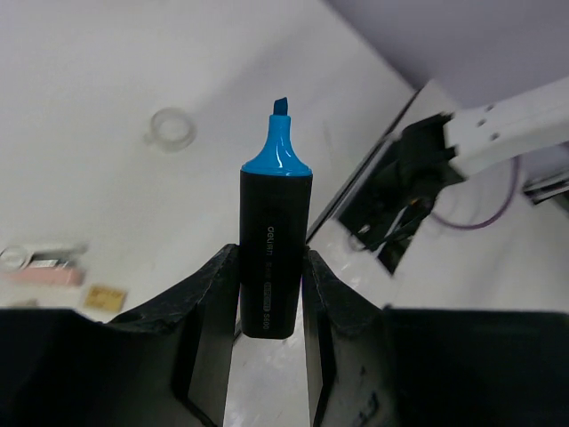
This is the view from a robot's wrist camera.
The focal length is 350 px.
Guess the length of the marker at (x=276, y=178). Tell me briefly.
A ruler laid along the marker at (x=276, y=178) would read about 10 cm.
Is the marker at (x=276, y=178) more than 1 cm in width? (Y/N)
Y.
